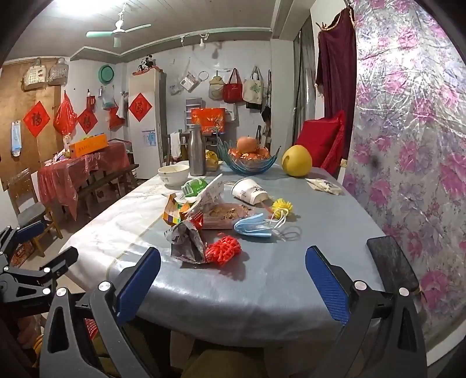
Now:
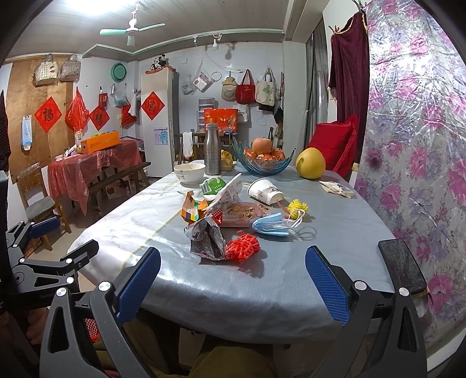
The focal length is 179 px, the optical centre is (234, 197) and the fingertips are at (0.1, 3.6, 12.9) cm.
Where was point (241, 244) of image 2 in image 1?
[221, 247]
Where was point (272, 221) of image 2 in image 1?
[254, 222]
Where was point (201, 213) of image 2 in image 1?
[182, 216]
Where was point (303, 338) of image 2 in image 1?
[291, 341]
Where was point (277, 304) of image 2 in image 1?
[259, 307]
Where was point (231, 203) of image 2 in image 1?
[213, 205]
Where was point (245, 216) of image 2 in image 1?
[226, 218]
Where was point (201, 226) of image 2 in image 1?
[181, 229]
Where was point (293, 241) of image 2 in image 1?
[276, 242]
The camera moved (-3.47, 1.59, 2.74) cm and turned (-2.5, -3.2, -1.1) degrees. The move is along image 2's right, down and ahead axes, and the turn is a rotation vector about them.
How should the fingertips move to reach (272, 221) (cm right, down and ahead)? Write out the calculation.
Same point in image 1: (254, 222)
Lens distortion: small
Without the rotation = (254, 222) rotated by (2.5, 3.2, 1.1) degrees = (264, 215)
Disparity in x = 264 - 272 = -8 px, too small to triangulate
Estimated depth: about 33.9 cm
Right of the camera: about 7.4 cm
Down from the camera: about 4.8 cm
Offset = (right, down, depth) - fingertips = (7.4, 4.8, 33.9) - (0.1, 3.6, 12.9) = (7.3, 1.2, 21.0) cm
Between the fingers? no
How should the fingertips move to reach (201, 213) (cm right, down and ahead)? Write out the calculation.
Same point in image 1: (182, 216)
Lens distortion: too large to triangulate
Estimated depth: about 37.4 cm
Right of the camera: about -6.9 cm
Down from the camera: about 3.5 cm
Offset = (right, down, depth) - fingertips = (-6.9, 3.5, 37.4) - (0.1, 3.6, 12.9) = (-7.0, -0.1, 24.5) cm
Between the fingers? no
